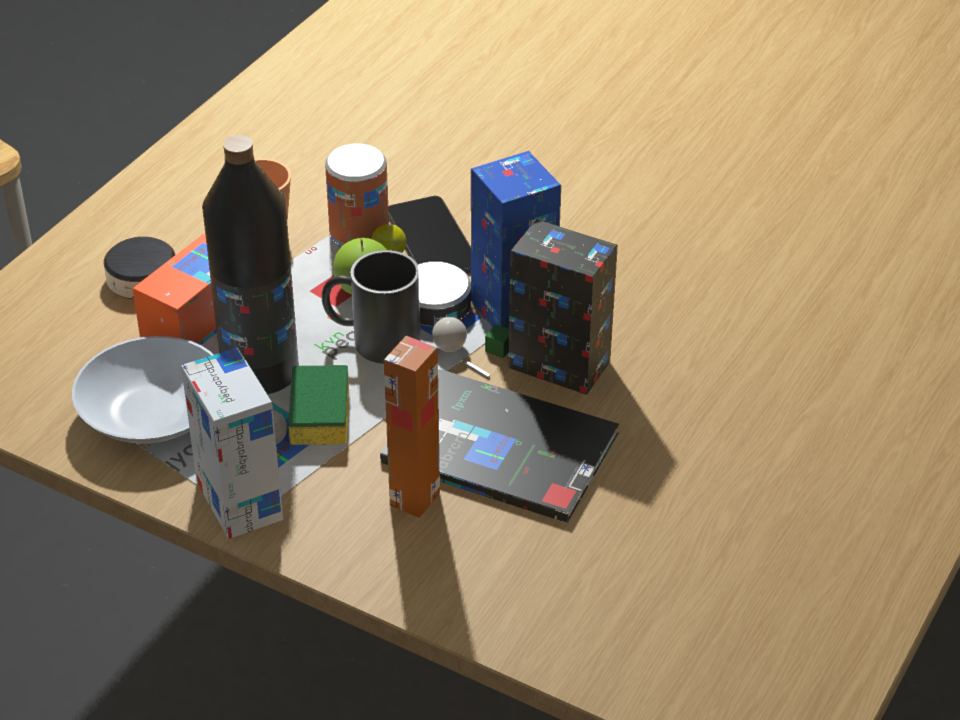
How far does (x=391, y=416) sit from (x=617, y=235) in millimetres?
551

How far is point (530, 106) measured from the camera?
256.1 cm

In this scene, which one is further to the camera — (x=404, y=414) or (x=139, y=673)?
(x=139, y=673)

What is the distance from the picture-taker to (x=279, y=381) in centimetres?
212.4

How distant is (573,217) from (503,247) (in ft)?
0.920

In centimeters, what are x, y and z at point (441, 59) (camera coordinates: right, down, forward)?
(-5.4, -41.8, 264.8)

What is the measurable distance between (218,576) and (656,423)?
1007mm

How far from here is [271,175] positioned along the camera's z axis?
2.326 m

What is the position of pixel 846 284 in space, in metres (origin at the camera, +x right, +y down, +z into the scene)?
(0.439, -0.090, 2.279)

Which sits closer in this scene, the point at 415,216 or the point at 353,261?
the point at 353,261

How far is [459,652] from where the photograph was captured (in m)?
1.852

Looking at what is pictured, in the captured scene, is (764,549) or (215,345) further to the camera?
(215,345)

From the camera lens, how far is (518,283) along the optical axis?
2075 millimetres

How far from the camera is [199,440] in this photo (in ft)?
6.374

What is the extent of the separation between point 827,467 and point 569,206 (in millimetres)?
534

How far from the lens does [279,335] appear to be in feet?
6.835

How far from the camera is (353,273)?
6.982ft
